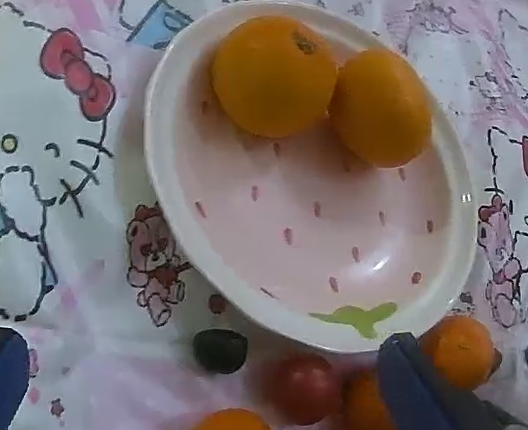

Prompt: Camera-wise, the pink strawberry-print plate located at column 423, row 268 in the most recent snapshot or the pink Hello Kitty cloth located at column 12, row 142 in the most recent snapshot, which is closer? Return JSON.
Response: {"value": "pink Hello Kitty cloth"}

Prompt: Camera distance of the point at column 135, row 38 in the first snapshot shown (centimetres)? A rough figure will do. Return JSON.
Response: {"value_cm": 23}

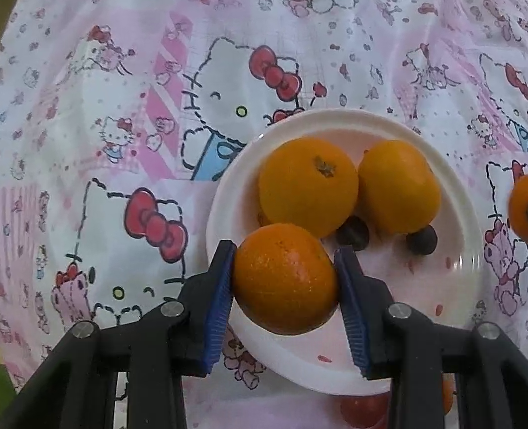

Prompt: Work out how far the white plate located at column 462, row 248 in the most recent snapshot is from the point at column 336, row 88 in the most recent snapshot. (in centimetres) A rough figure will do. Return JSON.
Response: {"value_cm": 16}

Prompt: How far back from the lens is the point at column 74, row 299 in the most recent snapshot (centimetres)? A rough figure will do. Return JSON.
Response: {"value_cm": 16}

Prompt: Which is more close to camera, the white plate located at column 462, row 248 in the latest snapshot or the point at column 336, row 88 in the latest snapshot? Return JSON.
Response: {"value": "white plate located at column 462, row 248 in the latest snapshot"}

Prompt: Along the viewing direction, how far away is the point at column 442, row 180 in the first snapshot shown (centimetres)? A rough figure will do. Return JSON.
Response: {"value_cm": 28}

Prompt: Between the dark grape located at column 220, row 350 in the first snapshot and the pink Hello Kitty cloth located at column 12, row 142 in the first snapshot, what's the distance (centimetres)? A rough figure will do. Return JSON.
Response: {"value_cm": 12}

